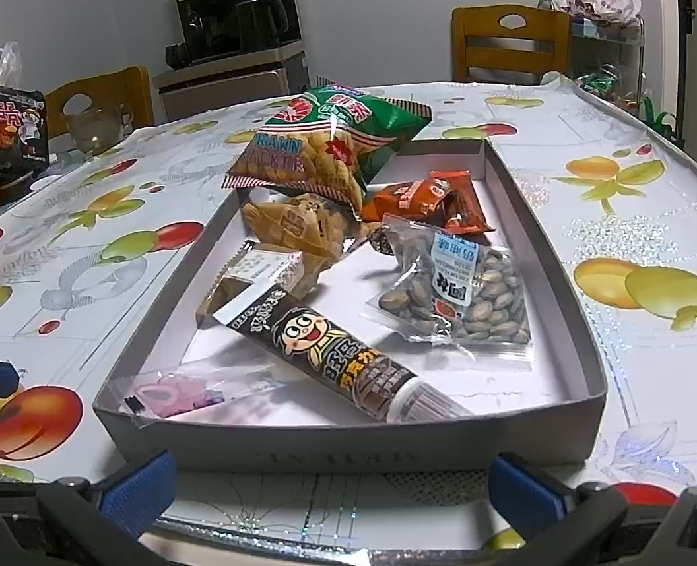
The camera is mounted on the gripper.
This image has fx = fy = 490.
The grey box at (346, 458) lies at roughly 16.2 cm from the camera.
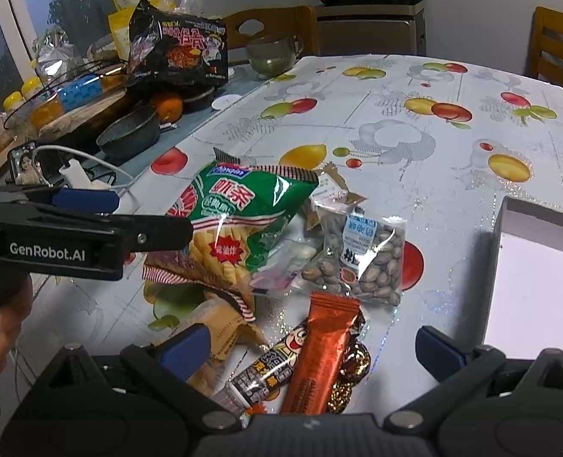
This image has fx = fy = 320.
The spot at (402, 24) lies at roughly 88.8 cm from the camera.
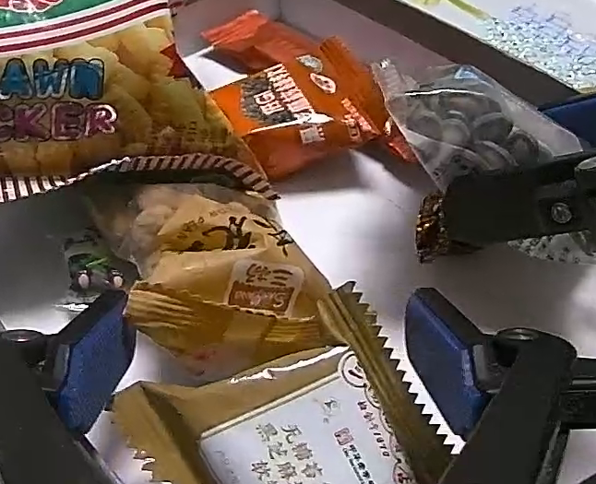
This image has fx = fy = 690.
The spot at (498, 20) lies at roughly 33.5 cm from the camera.
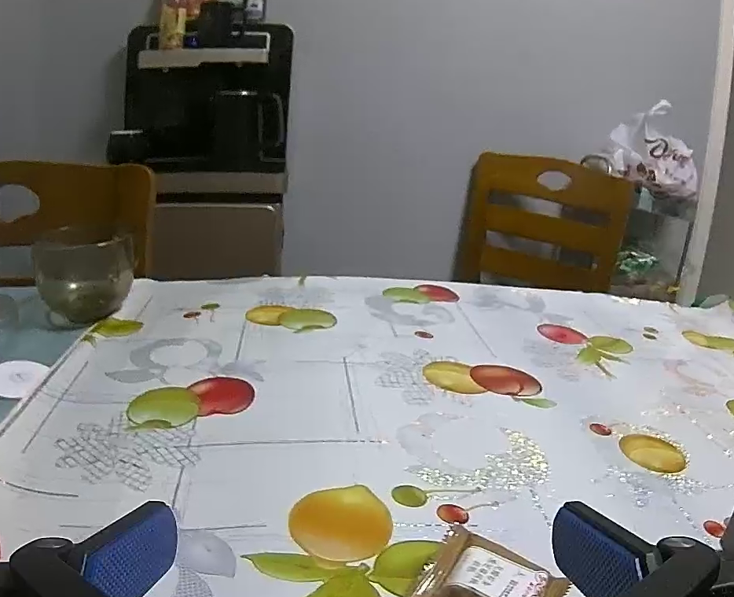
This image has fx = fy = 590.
The small brown-wrapped snack at (485, 595) lies at roughly 20.8 cm from the camera.
